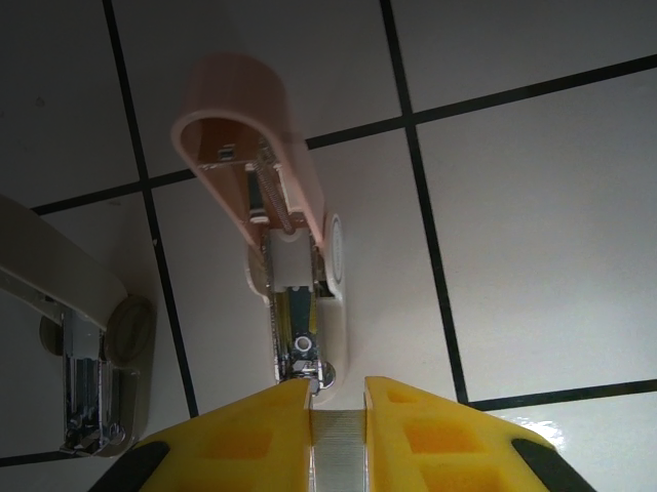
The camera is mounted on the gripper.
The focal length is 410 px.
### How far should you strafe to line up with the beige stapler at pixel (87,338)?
Left: 0.084 meters.

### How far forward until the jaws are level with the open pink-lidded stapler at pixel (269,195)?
0.031 meters.

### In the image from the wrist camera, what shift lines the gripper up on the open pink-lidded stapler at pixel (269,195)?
Left: 0.017 meters / up: 0.039 meters.

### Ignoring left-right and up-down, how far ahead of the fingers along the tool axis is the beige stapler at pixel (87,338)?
0.041 meters.

